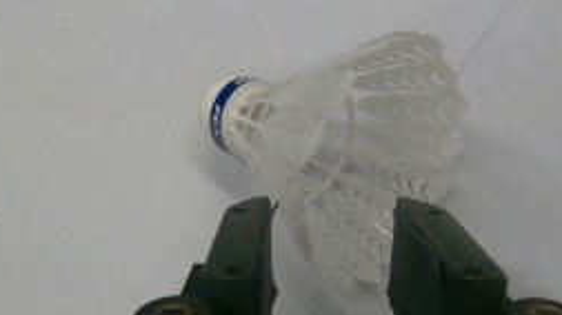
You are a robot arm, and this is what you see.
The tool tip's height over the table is 1.3 in.
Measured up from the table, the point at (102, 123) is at 0.0 in.
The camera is 5.4 in above the table.
